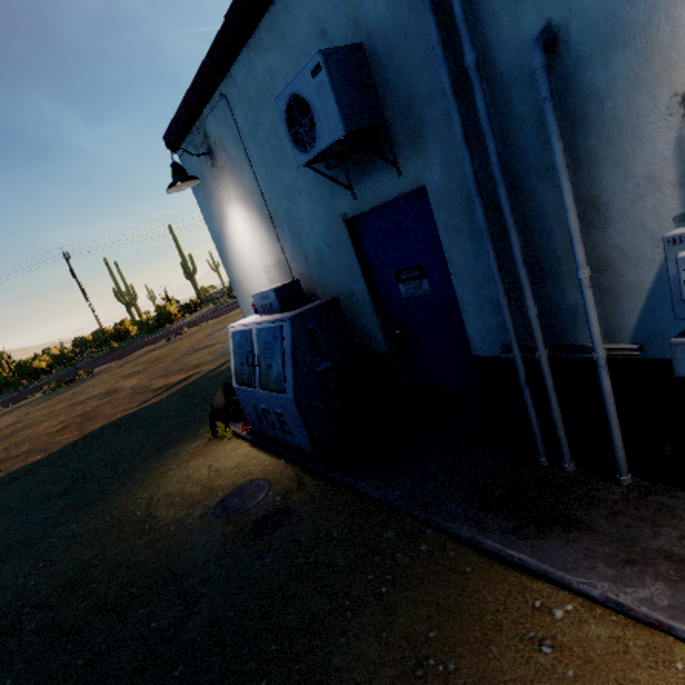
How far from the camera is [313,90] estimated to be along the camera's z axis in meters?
3.73

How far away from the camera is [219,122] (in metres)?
6.05

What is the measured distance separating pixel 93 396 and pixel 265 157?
636 inches

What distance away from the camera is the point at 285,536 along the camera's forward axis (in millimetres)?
4125

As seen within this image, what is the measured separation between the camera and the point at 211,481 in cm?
602

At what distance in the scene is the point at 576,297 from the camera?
310 centimetres

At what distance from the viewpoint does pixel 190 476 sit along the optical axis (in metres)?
6.42

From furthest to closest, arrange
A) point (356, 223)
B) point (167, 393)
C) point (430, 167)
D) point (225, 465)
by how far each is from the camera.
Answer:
point (167, 393) → point (225, 465) → point (356, 223) → point (430, 167)

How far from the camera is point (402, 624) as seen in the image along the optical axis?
8.98 ft

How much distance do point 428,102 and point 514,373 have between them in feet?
6.48

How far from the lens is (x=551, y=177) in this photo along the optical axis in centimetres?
297

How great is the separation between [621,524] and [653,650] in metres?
0.83

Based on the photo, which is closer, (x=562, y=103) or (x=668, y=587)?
(x=668, y=587)

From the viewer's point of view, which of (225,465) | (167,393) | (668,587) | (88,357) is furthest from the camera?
(88,357)

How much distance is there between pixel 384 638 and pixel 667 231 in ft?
8.67

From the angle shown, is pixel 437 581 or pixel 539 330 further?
pixel 539 330

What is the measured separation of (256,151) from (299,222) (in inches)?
36.8

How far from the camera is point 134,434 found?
1044cm

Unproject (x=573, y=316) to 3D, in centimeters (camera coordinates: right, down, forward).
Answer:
(145, -14, 316)

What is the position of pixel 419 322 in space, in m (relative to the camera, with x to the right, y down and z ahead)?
(0.69, -0.16, 4.54)

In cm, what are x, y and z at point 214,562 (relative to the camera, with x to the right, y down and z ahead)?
(-114, 197, 416)

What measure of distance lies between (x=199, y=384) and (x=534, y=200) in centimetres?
1167
